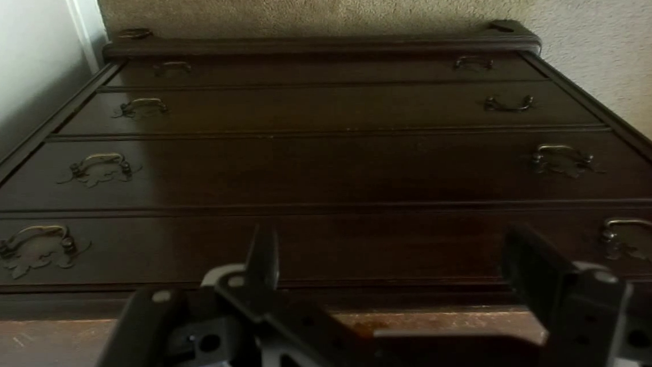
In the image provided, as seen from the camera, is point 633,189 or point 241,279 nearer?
point 241,279

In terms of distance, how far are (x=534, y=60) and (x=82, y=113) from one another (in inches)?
31.81

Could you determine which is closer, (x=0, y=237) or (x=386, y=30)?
(x=0, y=237)

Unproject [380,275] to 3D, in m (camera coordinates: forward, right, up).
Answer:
(0.369, 0.047, -0.080)

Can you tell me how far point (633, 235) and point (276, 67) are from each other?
0.613 metres

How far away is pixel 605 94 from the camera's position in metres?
1.065

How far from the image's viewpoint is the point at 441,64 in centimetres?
81.0

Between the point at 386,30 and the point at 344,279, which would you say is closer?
the point at 344,279

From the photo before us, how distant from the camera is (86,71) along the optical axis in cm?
88.9

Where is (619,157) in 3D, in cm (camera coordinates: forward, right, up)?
(52.9, 36.0, 3.2)

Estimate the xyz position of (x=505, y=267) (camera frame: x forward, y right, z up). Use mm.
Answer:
(162, 68, -32)

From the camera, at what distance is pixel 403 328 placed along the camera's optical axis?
33.6 cm

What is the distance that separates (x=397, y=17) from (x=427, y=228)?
2.170 feet

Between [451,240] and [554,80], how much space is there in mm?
488

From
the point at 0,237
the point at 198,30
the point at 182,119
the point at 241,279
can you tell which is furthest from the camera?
the point at 198,30

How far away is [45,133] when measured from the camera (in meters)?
0.585

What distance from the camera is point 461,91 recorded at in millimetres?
706

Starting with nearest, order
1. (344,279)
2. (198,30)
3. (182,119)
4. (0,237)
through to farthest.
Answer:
(344,279) → (0,237) → (182,119) → (198,30)

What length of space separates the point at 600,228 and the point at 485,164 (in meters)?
0.142

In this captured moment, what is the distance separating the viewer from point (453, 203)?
454mm

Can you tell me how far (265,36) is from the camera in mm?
945

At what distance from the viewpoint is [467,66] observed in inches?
31.37

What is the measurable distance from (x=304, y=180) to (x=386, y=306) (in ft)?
0.651
